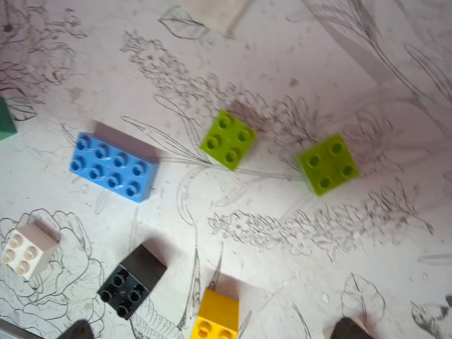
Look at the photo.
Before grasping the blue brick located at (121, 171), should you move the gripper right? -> Nope
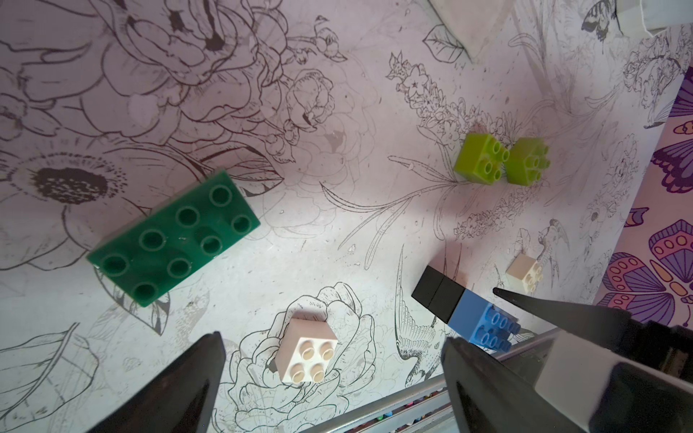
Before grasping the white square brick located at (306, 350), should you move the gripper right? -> Nope
